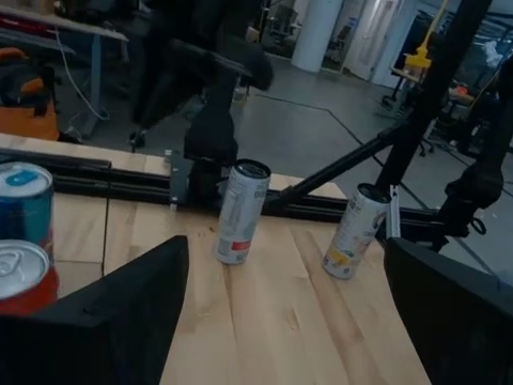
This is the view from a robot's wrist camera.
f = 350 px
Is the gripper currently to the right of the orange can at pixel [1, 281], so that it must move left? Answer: yes
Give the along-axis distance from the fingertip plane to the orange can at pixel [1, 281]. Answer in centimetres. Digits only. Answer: 8.7
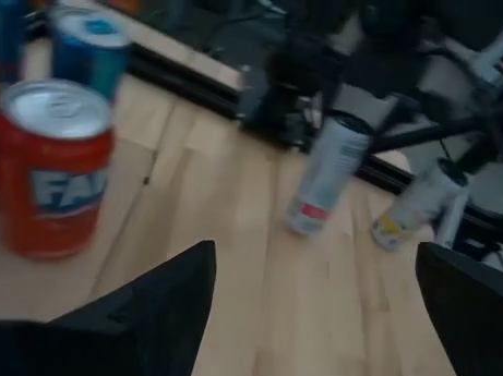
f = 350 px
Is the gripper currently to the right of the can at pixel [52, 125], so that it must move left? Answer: yes
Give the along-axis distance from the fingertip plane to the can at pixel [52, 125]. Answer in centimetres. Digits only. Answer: 10.2
